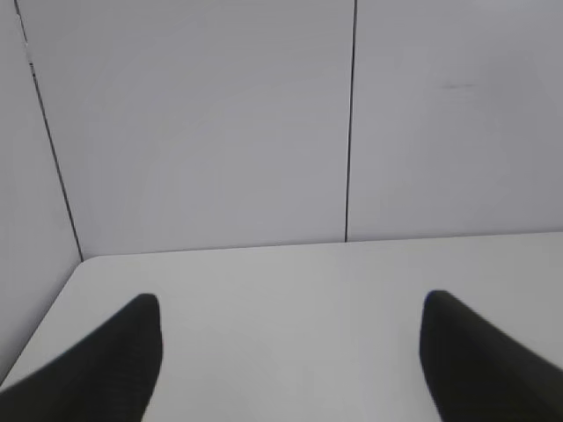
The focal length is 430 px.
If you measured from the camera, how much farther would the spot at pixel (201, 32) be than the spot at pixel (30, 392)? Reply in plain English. 48.1 cm.
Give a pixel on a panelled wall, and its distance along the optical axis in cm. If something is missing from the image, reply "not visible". (221, 123), 60.7 cm
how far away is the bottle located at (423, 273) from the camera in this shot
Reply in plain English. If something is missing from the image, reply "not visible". not visible
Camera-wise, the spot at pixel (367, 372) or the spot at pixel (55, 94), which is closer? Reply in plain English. The spot at pixel (367, 372) is nearer.
